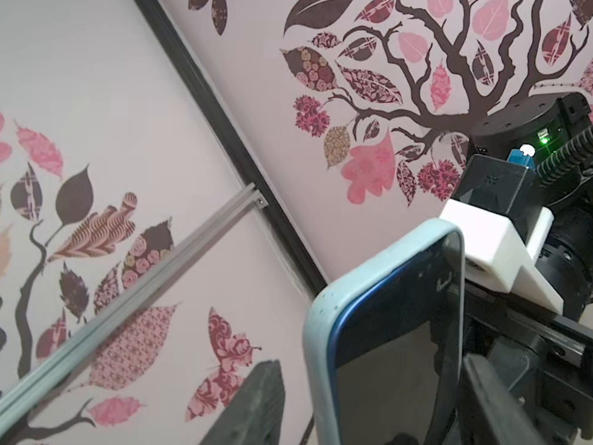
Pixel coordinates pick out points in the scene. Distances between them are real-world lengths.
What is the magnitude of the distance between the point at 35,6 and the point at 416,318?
83.5cm

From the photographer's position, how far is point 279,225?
993 mm

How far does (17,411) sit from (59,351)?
2.66 inches

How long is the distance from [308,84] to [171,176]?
318mm

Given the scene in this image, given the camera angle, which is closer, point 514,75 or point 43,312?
point 514,75

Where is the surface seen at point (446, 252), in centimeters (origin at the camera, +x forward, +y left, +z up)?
(14.5, -5.6, -1.0)

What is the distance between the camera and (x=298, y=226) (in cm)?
99.4

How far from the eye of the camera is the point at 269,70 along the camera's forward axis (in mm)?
824

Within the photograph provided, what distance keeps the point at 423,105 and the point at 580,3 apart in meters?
0.29

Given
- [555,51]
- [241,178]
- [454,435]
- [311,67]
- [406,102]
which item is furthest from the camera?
[241,178]

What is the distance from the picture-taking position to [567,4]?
505mm

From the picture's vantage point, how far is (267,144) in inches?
36.25

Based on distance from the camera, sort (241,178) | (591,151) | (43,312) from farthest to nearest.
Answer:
(241,178) > (43,312) > (591,151)

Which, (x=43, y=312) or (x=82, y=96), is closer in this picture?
(x=43, y=312)

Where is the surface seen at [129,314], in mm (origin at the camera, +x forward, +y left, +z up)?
(742, 259, -129)

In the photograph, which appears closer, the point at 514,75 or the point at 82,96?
the point at 514,75

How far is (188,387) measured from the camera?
79.2 cm

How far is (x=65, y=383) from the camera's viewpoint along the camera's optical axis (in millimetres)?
662

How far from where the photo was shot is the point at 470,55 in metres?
0.61

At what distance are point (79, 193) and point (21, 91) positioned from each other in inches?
6.61

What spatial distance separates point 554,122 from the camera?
0.22 metres

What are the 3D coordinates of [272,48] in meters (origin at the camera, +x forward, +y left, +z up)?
(0.795, 0.045, 0.332)

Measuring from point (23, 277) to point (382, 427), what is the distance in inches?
25.10
